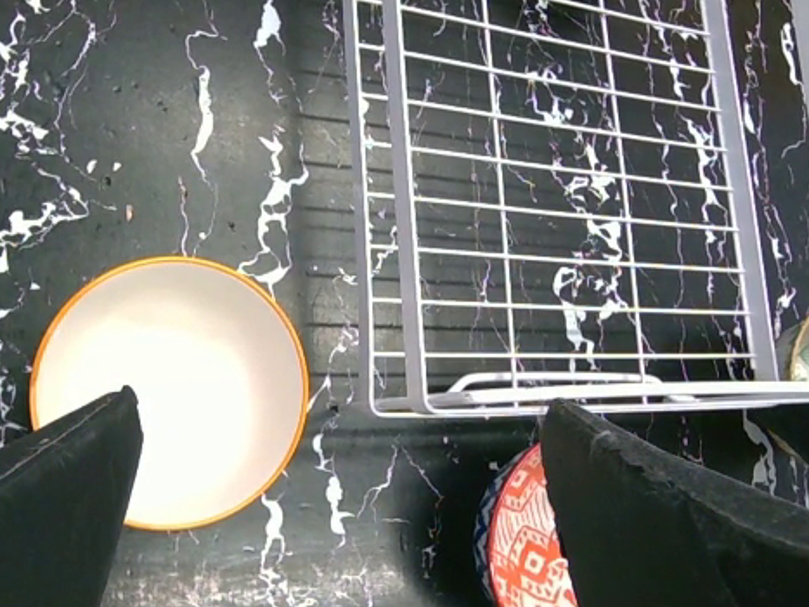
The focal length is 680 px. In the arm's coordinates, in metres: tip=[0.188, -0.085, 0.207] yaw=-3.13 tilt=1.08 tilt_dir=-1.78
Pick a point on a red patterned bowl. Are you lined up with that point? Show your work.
Red patterned bowl: pixel (525, 571)
Spot straight below the gripper: (202, 418)
Gap right in the image ≈ 0.179 m
Gap up in the image ≈ -0.080 m
Image right, in the arm's axes = (cos(yaw), sin(yaw)) = (cos(-3.13), sin(-3.13)) = (-1.000, -0.012)
Image up, in the arm's axes = (-sin(yaw), cos(yaw)) = (0.012, -1.000)
Move = gap right × image right + gap up × image up = 0.179 × (-1.000, -0.012) + (-0.080) × (0.012, -1.000) = (-0.180, 0.078) m
New position = tip + move = (0.188, -0.085) + (-0.180, 0.078) = (0.008, -0.007) m
Distance to move = √((-0.180)² + 0.078²) = 0.196 m
Lined up (within 0.02 m)? 0.196 ≥ 0.02, so no
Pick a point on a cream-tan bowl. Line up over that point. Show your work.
Cream-tan bowl: pixel (187, 332)
Spot straight below the gripper: (202, 418)
Gap right in the image ≈ -0.009 m
Gap up in the image ≈ 0.038 m
Image right, in the arm's axes = (cos(yaw), sin(yaw)) = (cos(-3.13), sin(-3.13)) = (-1.000, -0.012)
Image up, in the arm's axes = (-sin(yaw), cos(yaw)) = (0.012, -1.000)
Move = gap right × image right + gap up × image up = -0.009 × (-1.000, -0.012) + 0.038 × (0.012, -1.000) = (0.009, -0.038) m
New position = tip + move = (0.188, -0.085) + (0.009, -0.038) = (0.197, -0.123) m
Distance to move = √(0.009² + (-0.038)²) = 0.039 m
Already lined up (within 0.02 m)? 0.039 ≥ 0.02, so no
